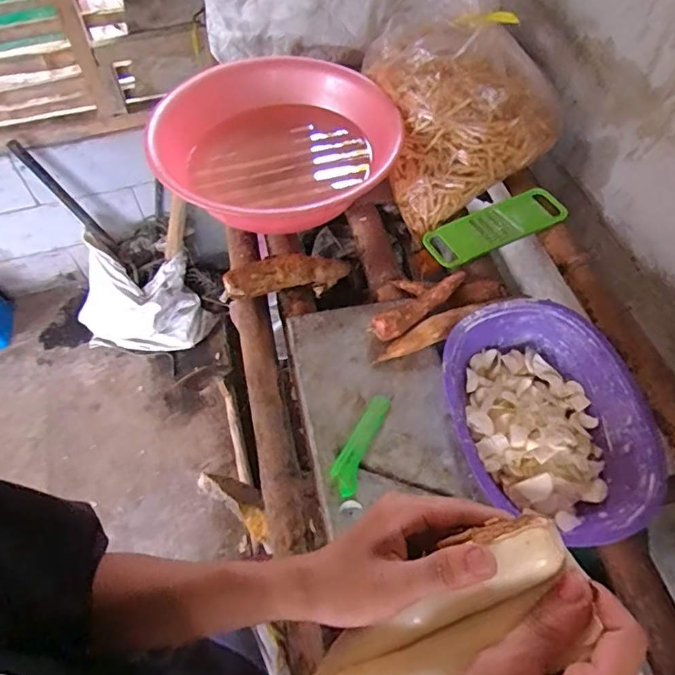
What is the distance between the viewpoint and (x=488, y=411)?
2.280ft

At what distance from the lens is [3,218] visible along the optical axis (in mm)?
1611

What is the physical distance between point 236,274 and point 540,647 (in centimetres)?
59.0

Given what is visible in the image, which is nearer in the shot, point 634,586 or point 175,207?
point 634,586

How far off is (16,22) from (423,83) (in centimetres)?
118.8

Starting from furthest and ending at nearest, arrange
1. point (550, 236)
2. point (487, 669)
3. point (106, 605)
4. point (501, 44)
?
point (550, 236) → point (501, 44) → point (106, 605) → point (487, 669)

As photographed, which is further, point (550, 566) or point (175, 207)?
point (175, 207)

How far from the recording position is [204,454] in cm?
159.8

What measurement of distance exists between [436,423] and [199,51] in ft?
4.06

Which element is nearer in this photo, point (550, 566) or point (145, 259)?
point (550, 566)

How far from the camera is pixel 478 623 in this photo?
314mm

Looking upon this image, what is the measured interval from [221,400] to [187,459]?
20.1 cm

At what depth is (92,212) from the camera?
1654 mm

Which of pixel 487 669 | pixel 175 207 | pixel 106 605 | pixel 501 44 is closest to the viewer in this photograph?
pixel 487 669

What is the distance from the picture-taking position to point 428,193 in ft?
2.86

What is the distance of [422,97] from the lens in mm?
825

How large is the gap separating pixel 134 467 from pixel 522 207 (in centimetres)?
132.2

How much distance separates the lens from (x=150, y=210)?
1.72 m

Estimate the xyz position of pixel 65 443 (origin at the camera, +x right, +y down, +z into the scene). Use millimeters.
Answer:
(-851, 330, 1626)

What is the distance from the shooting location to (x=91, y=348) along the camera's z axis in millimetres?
1783

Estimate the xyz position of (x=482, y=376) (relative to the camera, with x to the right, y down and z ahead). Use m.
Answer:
(0.202, 0.052, 0.739)

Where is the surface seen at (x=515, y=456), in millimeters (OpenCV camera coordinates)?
(216, 143, 652)

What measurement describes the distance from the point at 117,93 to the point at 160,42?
0.21m
